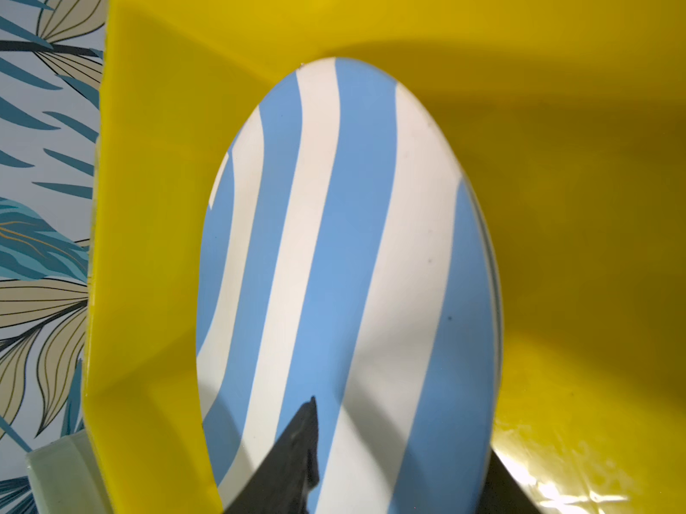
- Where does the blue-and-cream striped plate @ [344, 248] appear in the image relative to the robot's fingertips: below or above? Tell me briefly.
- The blue-and-cream striped plate @ [344, 248] appears above the robot's fingertips in the image.
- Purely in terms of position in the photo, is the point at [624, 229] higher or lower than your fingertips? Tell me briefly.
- The point at [624, 229] is higher in the photo.
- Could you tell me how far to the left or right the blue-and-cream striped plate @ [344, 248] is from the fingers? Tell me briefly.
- Probably 0.011 metres to the left.
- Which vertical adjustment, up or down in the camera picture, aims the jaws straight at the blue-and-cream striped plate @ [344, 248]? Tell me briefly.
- Up, in the image.
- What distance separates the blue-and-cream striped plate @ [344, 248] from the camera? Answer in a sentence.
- It's 0.105 metres away.
